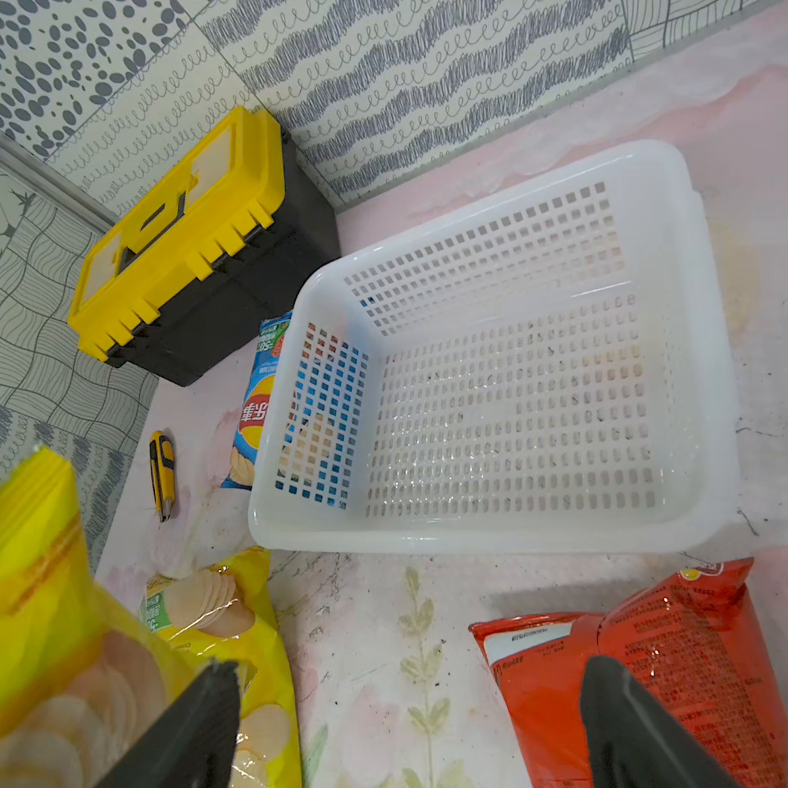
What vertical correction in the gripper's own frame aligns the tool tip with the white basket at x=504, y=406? down: 3.9 inches
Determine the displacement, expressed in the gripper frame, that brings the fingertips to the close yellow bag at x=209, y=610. left: 7.0 inches / down: 9.8 inches / forward: 9.6 inches
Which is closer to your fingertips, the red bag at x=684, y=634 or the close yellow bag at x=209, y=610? the red bag
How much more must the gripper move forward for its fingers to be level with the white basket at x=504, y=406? 12.9 inches
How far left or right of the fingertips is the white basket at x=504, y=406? right: 3.4 inches
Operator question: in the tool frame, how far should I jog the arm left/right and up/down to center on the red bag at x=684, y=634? right: 5.5 inches / down: 4.4 inches
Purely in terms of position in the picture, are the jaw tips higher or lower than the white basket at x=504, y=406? lower
